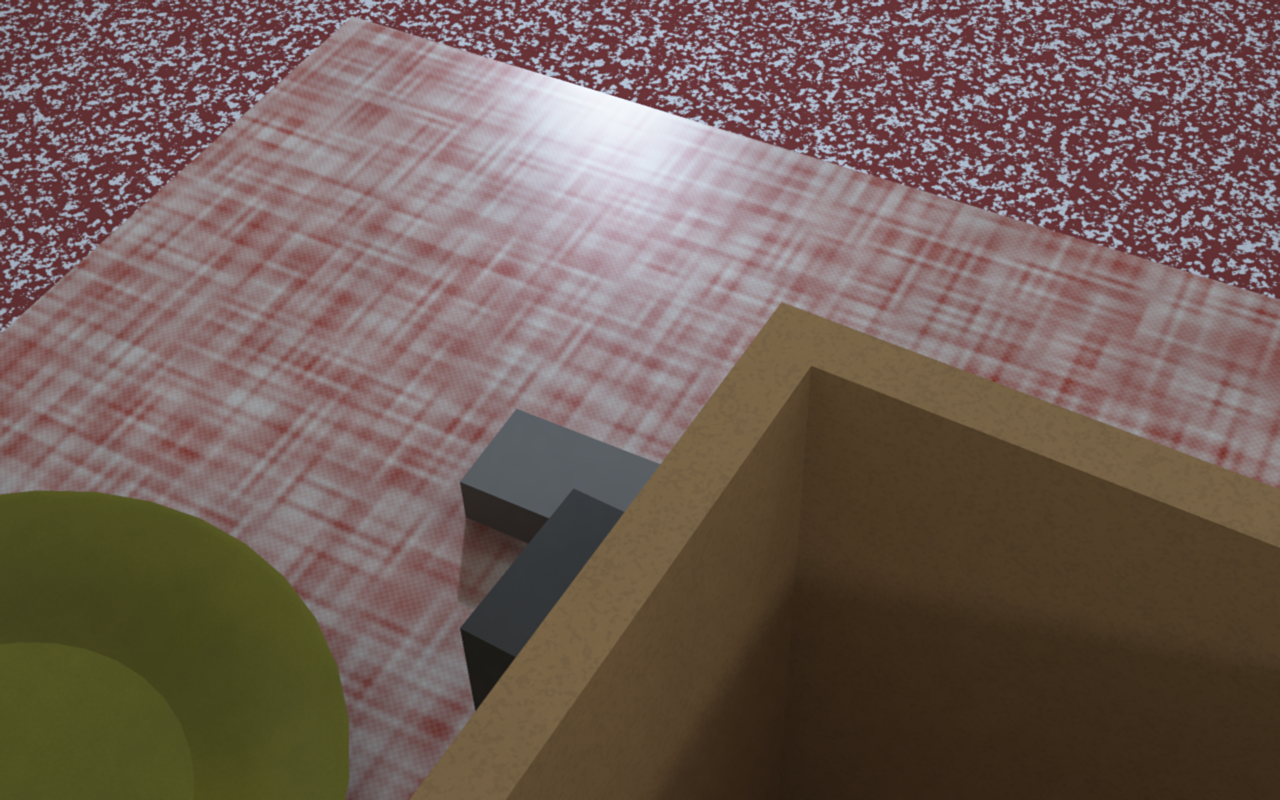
What's the depth of the spot at (1068,398) in this frame in centimeters? No need to be exact. Answer in JSON. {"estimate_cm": 52}
What's the depth of the spot at (664,471) in this frame in centimeters? No need to be exact. Answer in JSON. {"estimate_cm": 28}
What's the depth of the spot at (1049,730) in this frame in centimeters? No need to be exact. Answer in JSON. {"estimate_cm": 34}
